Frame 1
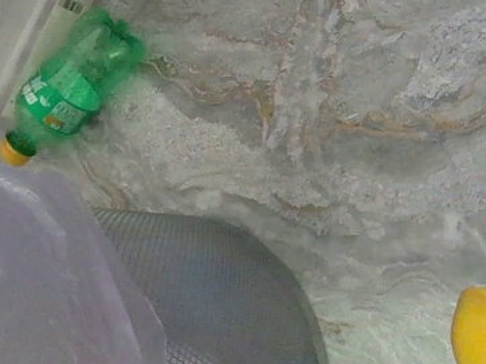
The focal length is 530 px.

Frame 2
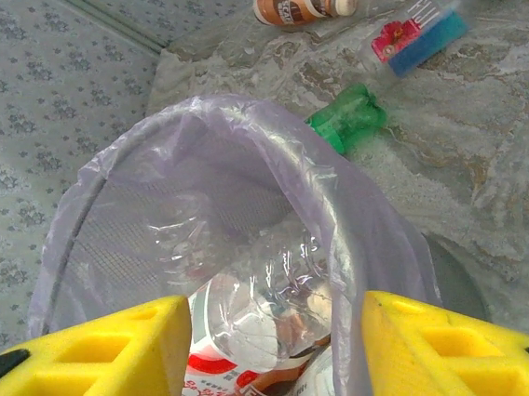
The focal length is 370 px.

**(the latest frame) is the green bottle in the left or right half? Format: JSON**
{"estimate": "right"}

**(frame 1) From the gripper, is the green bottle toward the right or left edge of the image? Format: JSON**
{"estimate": "left"}

